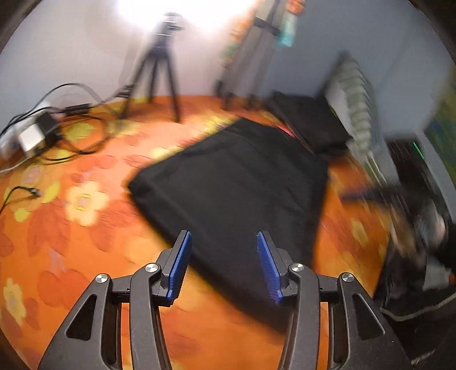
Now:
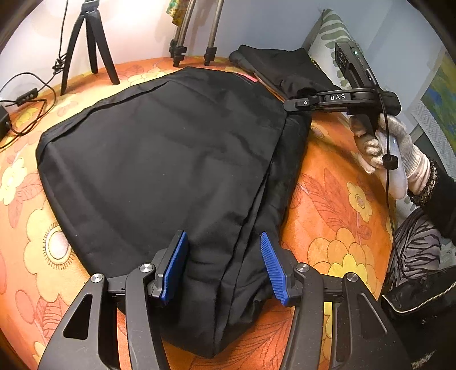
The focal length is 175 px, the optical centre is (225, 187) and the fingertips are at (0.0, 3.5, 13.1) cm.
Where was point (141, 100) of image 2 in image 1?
[220, 152]
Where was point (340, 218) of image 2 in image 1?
[346, 246]
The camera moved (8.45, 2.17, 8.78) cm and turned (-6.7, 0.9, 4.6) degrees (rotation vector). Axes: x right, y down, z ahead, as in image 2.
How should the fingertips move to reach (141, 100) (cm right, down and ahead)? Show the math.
Same point in image 1: (220, 152)
Lens distortion: too large to triangulate
Estimated depth ≈ 17.5 cm
Right of the camera ≈ -10.1 cm
Down from the camera ≈ -10.5 cm
From the fingertips = (right, down, depth) - fingertips = (-10.1, -10.5, 17.5) - (0.0, 3.5, 13.1) = (-10.1, -14.0, 4.4) cm
Between the fingers? no
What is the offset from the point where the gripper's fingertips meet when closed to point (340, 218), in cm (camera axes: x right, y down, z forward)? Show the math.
Same point in image 1: (346, 246)
Lens distortion: too large to triangulate
Estimated depth ≈ 18.7 cm
Right of the camera ≈ 14.9 cm
Down from the camera ≈ 4.0 cm
From the fingertips = (right, down, depth) - fingertips = (14.9, 4.0, 18.7) - (0.0, 3.5, 13.1) = (14.9, 0.5, 5.6) cm
Between the fingers? no
